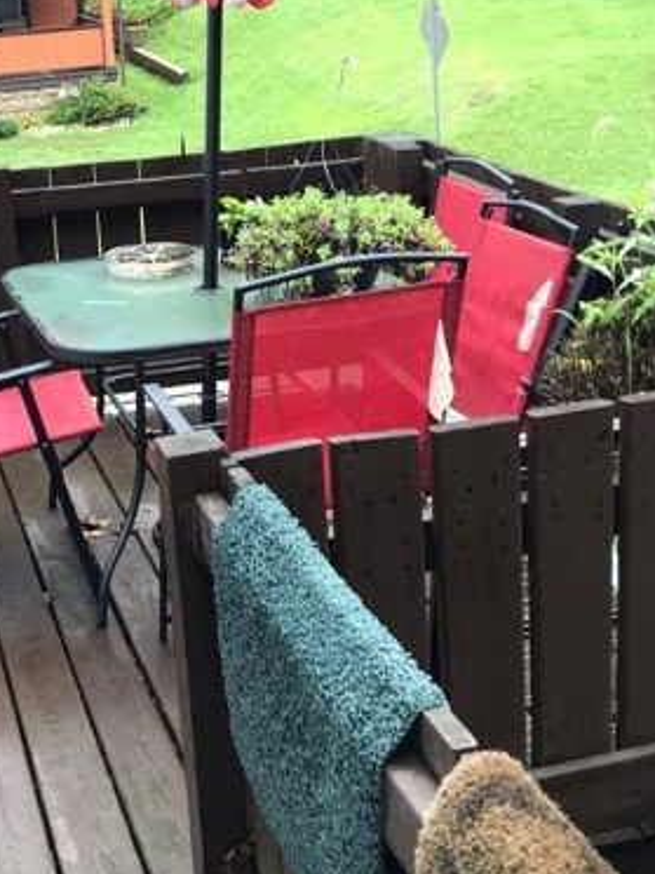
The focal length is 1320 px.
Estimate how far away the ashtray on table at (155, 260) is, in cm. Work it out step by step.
Edges: (106, 266), (195, 259)
Real span ~ 28.1 cm
Apparent span = sqrt((195 - 106)**2 + (266 - 259)**2) = 89 px
Depth = focal length * real span / apparent span = 1320 * 28.1 / 89 = 416.8 cm
